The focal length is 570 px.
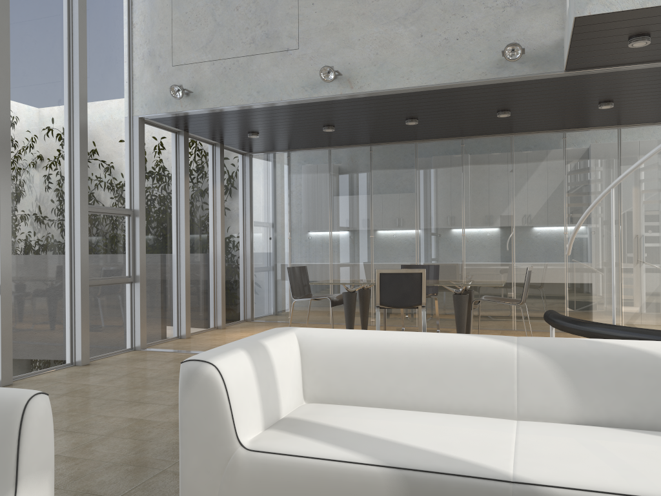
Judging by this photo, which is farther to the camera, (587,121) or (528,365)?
(587,121)

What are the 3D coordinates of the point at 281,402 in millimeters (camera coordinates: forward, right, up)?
(2626, -224, -709)

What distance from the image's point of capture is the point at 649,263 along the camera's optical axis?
7.30 metres

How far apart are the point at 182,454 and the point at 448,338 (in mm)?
1304

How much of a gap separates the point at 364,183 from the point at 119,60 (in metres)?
3.74

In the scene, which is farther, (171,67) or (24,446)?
(171,67)

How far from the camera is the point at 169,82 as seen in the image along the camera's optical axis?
6.44 meters

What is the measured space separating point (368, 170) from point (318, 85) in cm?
279

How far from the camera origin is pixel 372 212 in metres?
8.48

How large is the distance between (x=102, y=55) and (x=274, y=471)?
18.0 feet

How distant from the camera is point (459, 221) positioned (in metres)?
8.06

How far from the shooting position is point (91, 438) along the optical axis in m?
3.48

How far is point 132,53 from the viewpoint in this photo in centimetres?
661

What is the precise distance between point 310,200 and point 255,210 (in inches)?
38.3

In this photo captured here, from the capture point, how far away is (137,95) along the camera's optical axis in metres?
6.59

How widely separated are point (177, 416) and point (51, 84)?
11.8 ft

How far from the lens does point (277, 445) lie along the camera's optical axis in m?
2.22

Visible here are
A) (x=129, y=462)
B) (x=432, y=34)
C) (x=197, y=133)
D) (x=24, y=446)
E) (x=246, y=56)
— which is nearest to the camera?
(x=24, y=446)

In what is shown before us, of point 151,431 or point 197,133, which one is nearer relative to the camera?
point 151,431

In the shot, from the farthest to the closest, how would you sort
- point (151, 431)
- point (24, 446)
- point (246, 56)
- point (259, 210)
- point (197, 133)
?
point (259, 210), point (197, 133), point (246, 56), point (151, 431), point (24, 446)

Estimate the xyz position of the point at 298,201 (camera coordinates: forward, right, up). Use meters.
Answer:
(8.89, -0.50, 0.72)

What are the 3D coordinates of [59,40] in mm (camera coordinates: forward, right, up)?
(5640, -2668, 2045)

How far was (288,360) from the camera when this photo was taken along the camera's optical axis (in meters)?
2.79
